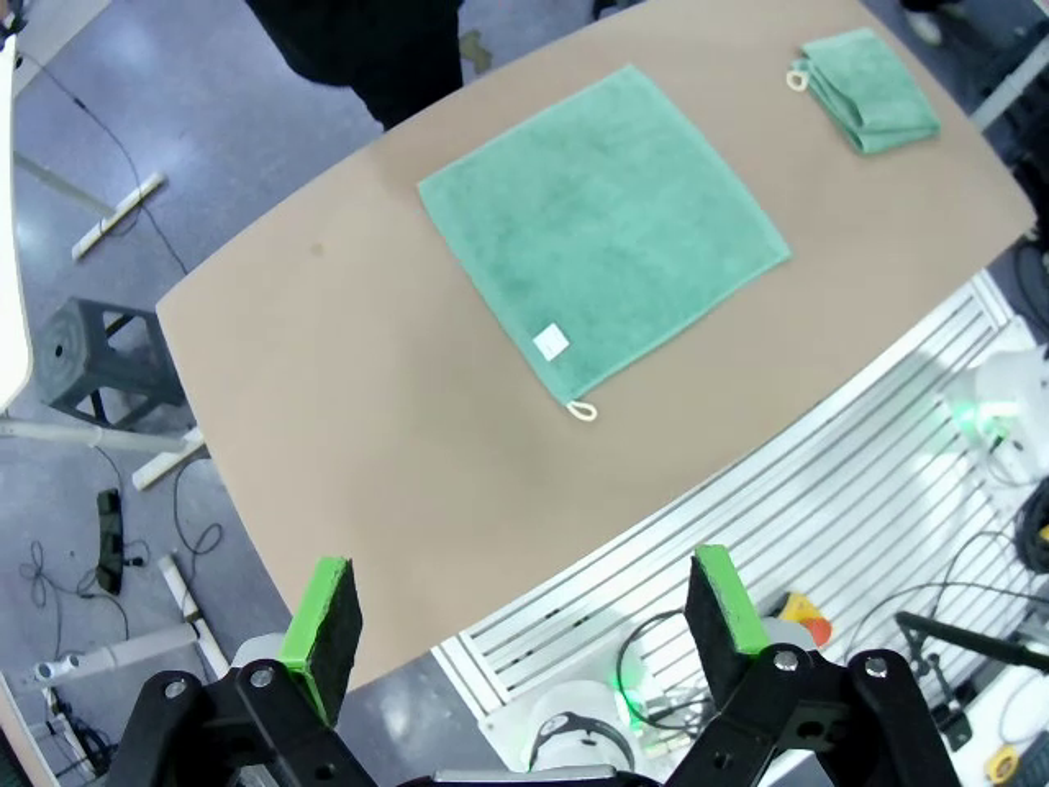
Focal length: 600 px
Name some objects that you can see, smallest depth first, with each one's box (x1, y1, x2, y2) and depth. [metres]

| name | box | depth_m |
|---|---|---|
| green towel | [793, 28, 941, 154] | 0.662 |
| green towel | [420, 67, 790, 405] | 0.689 |
| gray plastic stool | [34, 298, 185, 430] | 1.297 |

